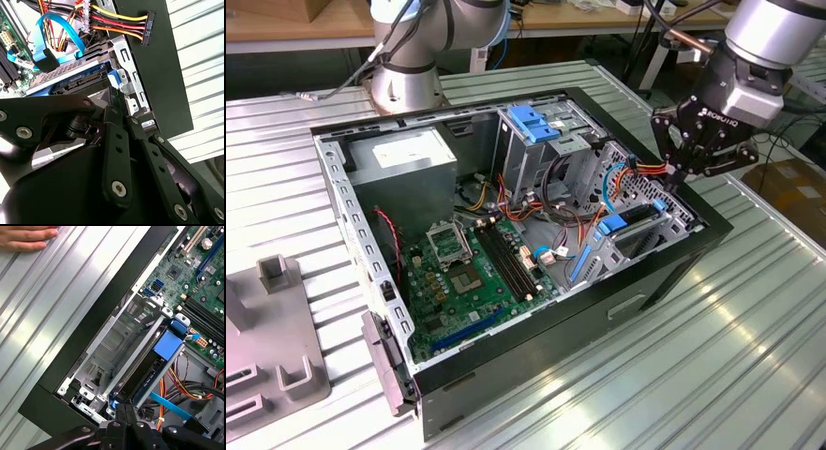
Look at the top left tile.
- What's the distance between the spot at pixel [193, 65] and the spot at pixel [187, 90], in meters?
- Around 0.052 m.
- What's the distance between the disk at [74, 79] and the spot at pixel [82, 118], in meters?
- Around 0.094 m.
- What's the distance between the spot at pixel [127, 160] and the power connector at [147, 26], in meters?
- Around 0.101 m.
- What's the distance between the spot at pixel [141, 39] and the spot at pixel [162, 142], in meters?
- Around 0.079 m.
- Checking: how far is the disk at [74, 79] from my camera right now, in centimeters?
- About 19.3 cm.
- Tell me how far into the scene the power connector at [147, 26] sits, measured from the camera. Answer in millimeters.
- Its depth is about 135 mm.
